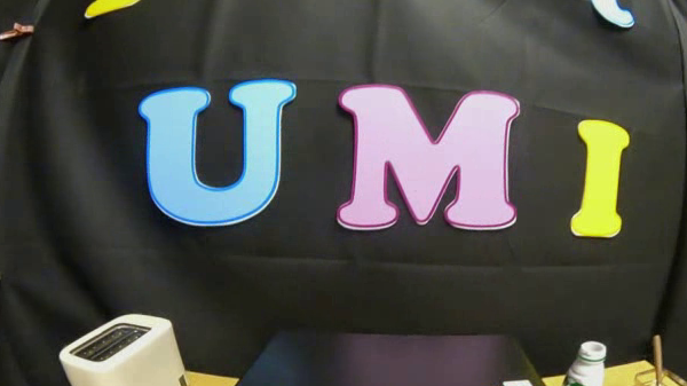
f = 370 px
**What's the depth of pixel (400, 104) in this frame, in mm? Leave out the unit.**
714

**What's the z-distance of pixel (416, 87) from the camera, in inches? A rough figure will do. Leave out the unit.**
28

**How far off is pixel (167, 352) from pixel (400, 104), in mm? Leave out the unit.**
661

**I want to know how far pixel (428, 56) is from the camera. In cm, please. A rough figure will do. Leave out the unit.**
72

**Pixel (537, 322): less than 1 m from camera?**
yes

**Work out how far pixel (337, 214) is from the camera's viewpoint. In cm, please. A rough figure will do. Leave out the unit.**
71

